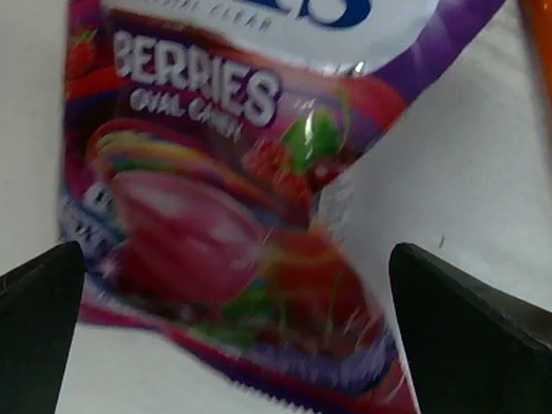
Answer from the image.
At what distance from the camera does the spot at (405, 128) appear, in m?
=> About 0.176 metres from the camera.
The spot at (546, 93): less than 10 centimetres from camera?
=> No
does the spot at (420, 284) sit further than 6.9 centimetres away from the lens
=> Yes
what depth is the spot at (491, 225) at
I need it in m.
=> Close to 0.181 metres.
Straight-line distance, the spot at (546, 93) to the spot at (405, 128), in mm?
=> Roughly 41 millimetres in a straight line.
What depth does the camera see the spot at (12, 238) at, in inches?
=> I'd say 8.6 inches.
